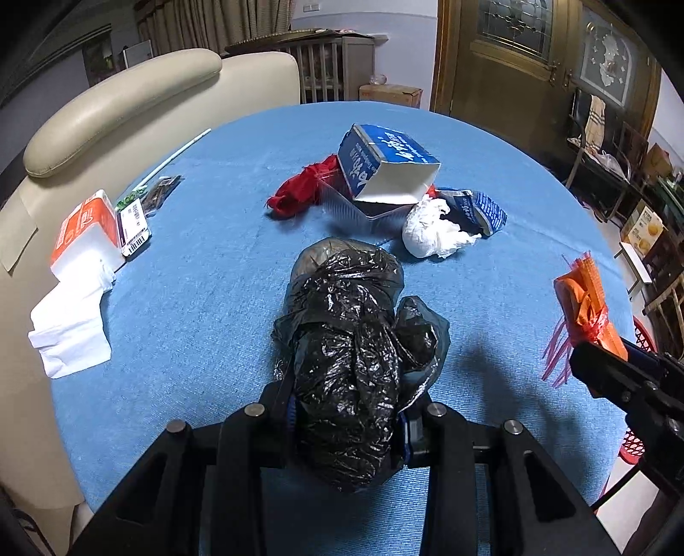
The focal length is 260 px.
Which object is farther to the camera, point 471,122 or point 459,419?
point 471,122

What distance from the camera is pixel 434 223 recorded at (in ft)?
0.658

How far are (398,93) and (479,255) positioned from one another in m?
2.052

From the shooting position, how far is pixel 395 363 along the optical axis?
8.8 centimetres

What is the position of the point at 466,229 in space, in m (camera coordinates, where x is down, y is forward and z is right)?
(-0.067, 0.245, 0.130)

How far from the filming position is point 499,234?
24.1 cm

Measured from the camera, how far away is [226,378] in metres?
0.164

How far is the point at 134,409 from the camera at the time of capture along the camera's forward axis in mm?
144

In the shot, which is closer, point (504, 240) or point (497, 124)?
point (504, 240)

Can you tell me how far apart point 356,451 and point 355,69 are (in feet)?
7.408

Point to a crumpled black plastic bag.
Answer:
(355,355)

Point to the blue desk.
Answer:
[193,278]

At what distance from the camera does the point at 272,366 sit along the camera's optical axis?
16.9 cm

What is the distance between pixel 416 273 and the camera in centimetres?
21.2

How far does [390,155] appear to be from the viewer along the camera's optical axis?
0.173 metres

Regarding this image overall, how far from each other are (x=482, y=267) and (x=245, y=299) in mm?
208

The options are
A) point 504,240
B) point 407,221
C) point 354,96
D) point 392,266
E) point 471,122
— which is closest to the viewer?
point 392,266

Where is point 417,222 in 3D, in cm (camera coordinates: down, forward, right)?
(-5.6, 19.3, 5.9)

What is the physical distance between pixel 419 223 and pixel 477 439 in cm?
16.2
